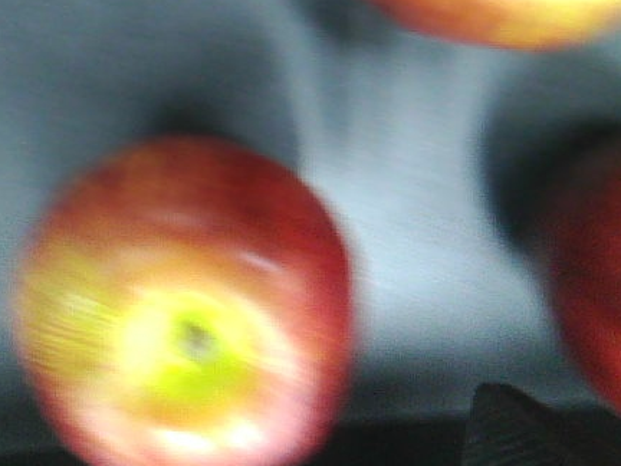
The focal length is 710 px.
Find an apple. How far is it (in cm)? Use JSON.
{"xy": [184, 292], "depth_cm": 12.5}
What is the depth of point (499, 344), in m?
0.22
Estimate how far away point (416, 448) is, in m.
0.20
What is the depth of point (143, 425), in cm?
13.3
